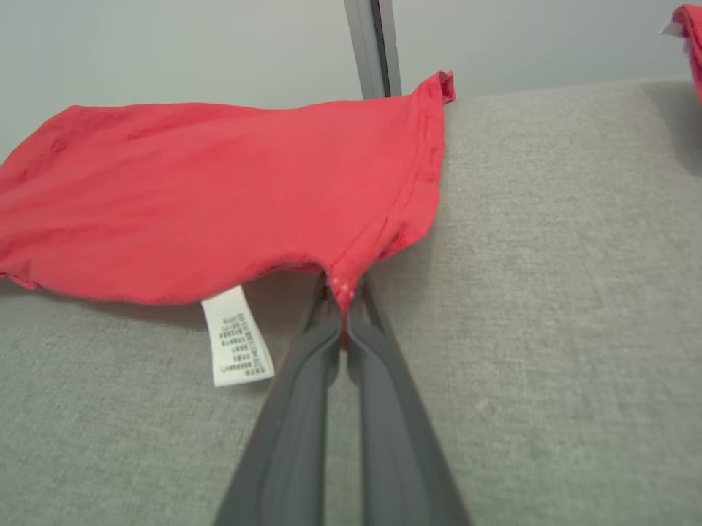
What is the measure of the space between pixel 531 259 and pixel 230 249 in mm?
136

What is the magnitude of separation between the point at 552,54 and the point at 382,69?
24.5cm

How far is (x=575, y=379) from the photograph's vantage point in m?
0.113

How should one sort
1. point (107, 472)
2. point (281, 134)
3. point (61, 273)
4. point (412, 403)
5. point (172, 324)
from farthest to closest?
point (281, 134) → point (61, 273) → point (172, 324) → point (107, 472) → point (412, 403)

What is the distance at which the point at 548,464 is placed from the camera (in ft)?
0.326

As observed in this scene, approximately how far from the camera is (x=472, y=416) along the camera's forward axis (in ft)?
0.367

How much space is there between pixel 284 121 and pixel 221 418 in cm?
21.3

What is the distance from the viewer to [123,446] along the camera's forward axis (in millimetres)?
128

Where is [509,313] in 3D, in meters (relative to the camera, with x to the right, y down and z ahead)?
(0.059, 0.018, 0.133)

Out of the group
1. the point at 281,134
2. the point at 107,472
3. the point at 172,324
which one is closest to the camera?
the point at 107,472

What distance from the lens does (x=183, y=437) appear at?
125mm

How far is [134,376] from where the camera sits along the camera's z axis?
0.147 m

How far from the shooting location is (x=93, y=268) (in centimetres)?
18.5

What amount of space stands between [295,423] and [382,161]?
0.548 feet

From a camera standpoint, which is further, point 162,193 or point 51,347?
point 162,193

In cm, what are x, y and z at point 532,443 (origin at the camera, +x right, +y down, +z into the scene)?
(5.3, 5.2, 10.4)

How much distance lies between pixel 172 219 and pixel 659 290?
0.232m

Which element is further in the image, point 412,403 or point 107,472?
point 107,472

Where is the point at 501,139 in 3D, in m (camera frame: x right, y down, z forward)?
(0.094, -0.077, 0.223)

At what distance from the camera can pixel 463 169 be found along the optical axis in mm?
204

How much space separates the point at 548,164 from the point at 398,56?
43.6 cm

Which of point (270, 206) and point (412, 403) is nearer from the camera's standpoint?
point (412, 403)

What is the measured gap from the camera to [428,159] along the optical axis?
0.196 meters
